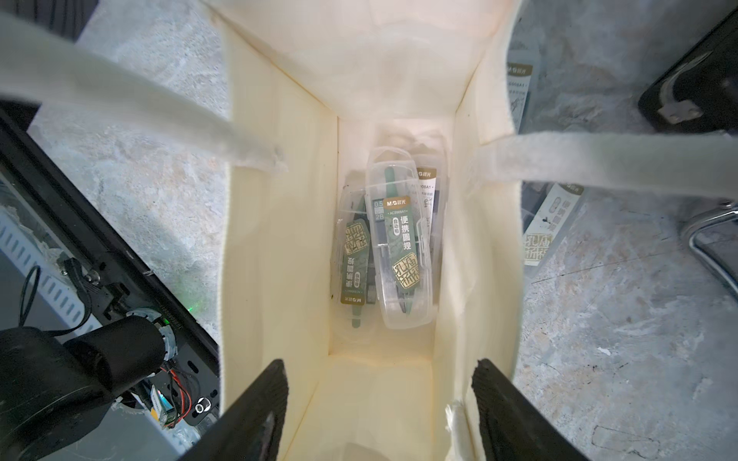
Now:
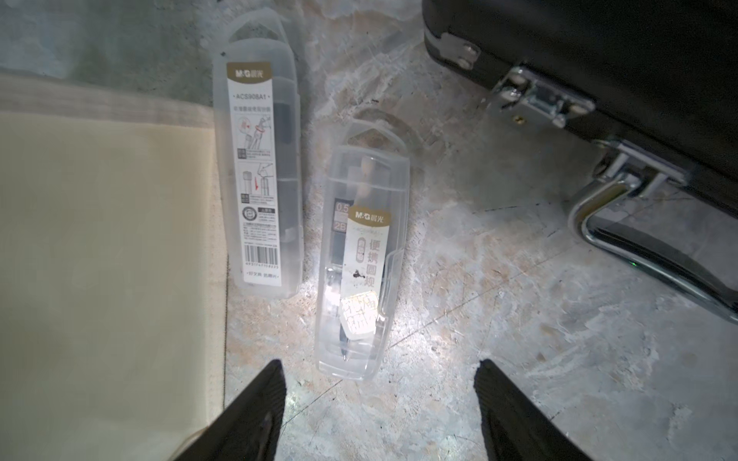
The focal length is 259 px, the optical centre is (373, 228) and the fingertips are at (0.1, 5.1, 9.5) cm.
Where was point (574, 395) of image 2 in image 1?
[642, 353]
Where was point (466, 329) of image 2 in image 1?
[586, 286]
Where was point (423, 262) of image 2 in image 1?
[574, 231]
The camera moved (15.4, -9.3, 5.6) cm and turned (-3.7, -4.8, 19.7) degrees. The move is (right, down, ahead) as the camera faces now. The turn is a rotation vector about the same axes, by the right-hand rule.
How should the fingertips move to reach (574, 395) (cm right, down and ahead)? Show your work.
Same point in image 1: (642, 353)
Lens distortion: small
With the camera's turn undone = (642, 353) rotated by (3.7, 4.8, -19.7) degrees = (713, 236)
Parallax in y = 236 − 395 = -159 px
Pixels from centre = 236 − 228 = 8 px
Depth = (focal length × move down − pixels from centre × move ahead) / parallax = (259 × (-9.3) − 8 × 5.6) / (-159) = (-2408.7 − 44.8) / (-159) = -2453.5 / (-159) = 15.4 cm
Right of the camera ≈ 11.9 cm
Down from the camera ≈ 9.3 cm
Offset = (right, down, depth) − fingertips = (11.9, 9.3, 15.4) − (0.1, 5.1, 9.5) = (11.8, 4.2, 5.9) cm
Between the fingers? no
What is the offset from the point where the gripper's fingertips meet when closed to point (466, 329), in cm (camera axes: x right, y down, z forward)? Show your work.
Same point in image 1: (586, 286)
Lens distortion: small
With the camera's turn undone = (586, 286) rotated by (3.7, 4.8, -19.7) degrees = (629, 189)
Parallax in x = 629 − 466 = 163 px
Pixels from centre = 629 − 373 = 256 px
Depth = (focal length × move right − pixels from centre × move ahead) / parallax = (259 × 15.4 − 256 × 5.6) / 163 = (3988.6 − 1433.6) / 163 = 2555 / 163 = 15.7 cm
Right of the camera ≈ 5.6 cm
Down from the camera ≈ 5.7 cm
Offset = (right, down, depth) − fingertips = (5.6, 5.7, 15.7) − (0.1, 5.1, 9.5) = (5.5, 0.6, 6.2) cm
Between the fingers? no
